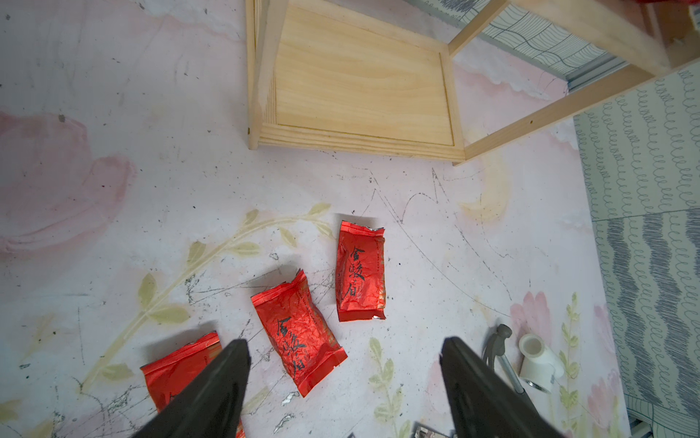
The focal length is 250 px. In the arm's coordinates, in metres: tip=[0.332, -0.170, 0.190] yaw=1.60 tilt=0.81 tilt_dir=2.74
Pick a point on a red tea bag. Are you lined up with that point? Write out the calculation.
Red tea bag: pixel (168, 375)
Going straight down, the gripper lands at: (281, 310)
Gap right in the image ≈ -0.084 m
Gap up in the image ≈ -0.043 m
Image right, in the arm's axes = (cos(yaw), sin(yaw)) = (cos(1.60), sin(1.60)) = (-0.029, 1.000)
Image up, in the arm's axes = (-sin(yaw), cos(yaw)) = (-1.000, -0.029)
Move = gap right · image right + gap up · image up = -0.084 · (-0.029, 1.000) + (-0.043) · (-1.000, -0.029) = (0.045, -0.083) m
Goal = tip + move = (0.332, -0.170) + (0.045, -0.083) = (0.377, -0.253) m
Length of the move = √(0.045² + (-0.083)²) = 0.094 m
Lined up (within 0.02 m)? 0.094 ≥ 0.02, so no
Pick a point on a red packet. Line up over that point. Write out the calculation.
Red packet: pixel (302, 339)
Going straight down, the gripper lands at: (281, 310)
Gap right in the image ≈ 0.019 m
Gap up in the image ≈ -0.025 m
Image right, in the arm's axes = (cos(yaw), sin(yaw)) = (cos(1.60), sin(1.60)) = (-0.029, 1.000)
Image up, in the arm's axes = (-sin(yaw), cos(yaw)) = (-1.000, -0.029)
Move = gap right · image right + gap up · image up = 0.019 · (-0.029, 1.000) + (-0.025) · (-1.000, -0.029) = (0.024, 0.020) m
Goal = tip + move = (0.332, -0.170) + (0.024, 0.020) = (0.356, -0.150) m
Length of the move = √(0.024² + 0.020²) = 0.031 m
Lined up before moving (within 0.02 m)? 0.031 ≥ 0.02, so no
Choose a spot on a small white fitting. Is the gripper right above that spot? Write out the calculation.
Small white fitting: pixel (543, 367)
Going straight down, the gripper lands at: (281, 310)
Gap right in the image ≈ 0.370 m
Gap up in the image ≈ -0.090 m
Image right, in the arm's axes = (cos(yaw), sin(yaw)) = (cos(1.60), sin(1.60)) = (-0.029, 1.000)
Image up, in the arm's axes = (-sin(yaw), cos(yaw)) = (-1.000, -0.029)
Move = gap right · image right + gap up · image up = 0.370 · (-0.029, 1.000) + (-0.090) · (-1.000, -0.029) = (0.079, 0.373) m
Goal = tip + move = (0.332, -0.170) + (0.079, 0.373) = (0.411, 0.203) m
Length of the move = √(0.079² + 0.373²) = 0.381 m
Lined up (within 0.02 m)? 0.381 ≥ 0.02, so no
